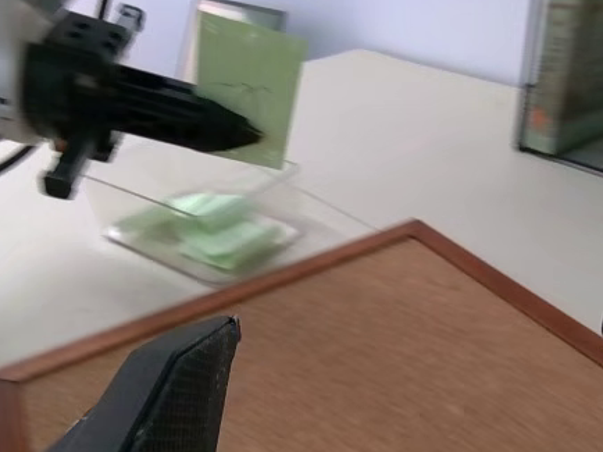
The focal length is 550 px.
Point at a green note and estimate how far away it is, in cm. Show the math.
Position in the image: (250, 63)
Edges: (198, 82), (294, 101)
Span in pixels = sqrt((294 - 198)**2 + (101 - 82)**2) = 98 px
Actual span ~ 5.0 cm
Distance = focal length * actual span / span in pixels = 550 * 5.0 / 98 = 28.1 cm
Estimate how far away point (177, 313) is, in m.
0.319
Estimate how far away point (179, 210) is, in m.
0.406
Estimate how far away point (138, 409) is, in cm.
6.6
